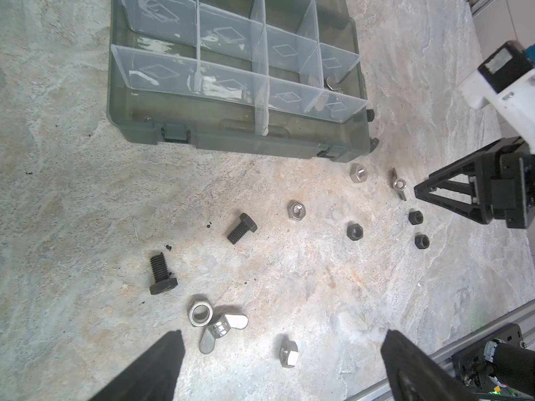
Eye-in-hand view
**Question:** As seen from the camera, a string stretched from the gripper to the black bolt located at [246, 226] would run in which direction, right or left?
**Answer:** left

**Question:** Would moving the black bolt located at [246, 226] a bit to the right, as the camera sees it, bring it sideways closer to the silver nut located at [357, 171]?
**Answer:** yes

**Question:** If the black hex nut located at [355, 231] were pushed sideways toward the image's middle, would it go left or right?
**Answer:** left

